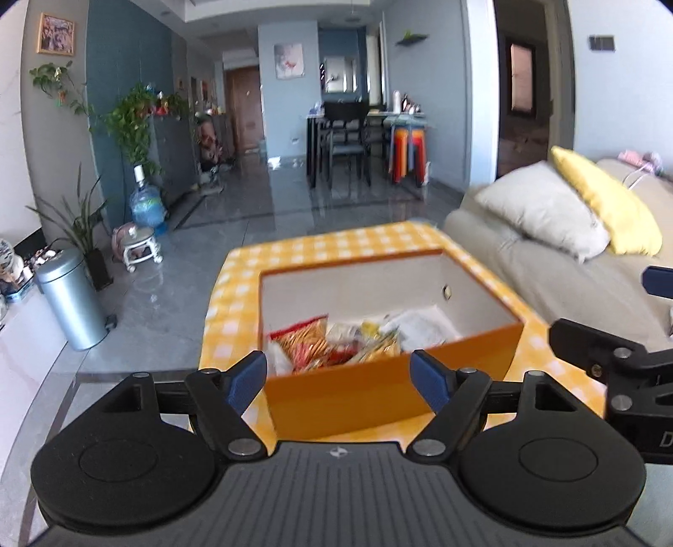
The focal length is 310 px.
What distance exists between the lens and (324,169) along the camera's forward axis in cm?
338.0

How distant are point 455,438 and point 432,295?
0.484 m

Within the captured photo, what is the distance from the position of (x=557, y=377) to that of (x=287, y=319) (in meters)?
0.431

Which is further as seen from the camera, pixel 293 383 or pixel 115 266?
pixel 115 266

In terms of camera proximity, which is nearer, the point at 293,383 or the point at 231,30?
the point at 293,383

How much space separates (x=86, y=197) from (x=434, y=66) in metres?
3.015

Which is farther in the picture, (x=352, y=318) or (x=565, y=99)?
(x=565, y=99)

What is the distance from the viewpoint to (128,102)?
183.8 cm

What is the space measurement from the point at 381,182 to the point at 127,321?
8.744 ft

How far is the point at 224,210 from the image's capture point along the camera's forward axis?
8.553 ft

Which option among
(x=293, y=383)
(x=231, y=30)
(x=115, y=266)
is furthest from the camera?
(x=231, y=30)

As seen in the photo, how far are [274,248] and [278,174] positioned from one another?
10.802 ft

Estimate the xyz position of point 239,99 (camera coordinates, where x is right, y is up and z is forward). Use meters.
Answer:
(-1.759, 3.264, 4.769)

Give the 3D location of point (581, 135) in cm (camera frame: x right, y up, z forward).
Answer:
(129.6, 77.7, 115.5)

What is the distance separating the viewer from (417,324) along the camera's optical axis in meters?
0.436

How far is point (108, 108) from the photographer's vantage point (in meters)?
1.722

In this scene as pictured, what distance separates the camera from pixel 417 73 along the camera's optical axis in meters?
2.725

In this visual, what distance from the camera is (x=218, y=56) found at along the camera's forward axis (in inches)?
165.81

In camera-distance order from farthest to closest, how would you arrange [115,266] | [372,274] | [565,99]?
[565,99], [115,266], [372,274]

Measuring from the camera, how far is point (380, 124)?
315.0 cm

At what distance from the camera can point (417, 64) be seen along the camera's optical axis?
267.3 cm

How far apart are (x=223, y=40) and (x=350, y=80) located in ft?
7.498

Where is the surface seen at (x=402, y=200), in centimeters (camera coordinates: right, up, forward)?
(55.6, 69.8, 260.1)
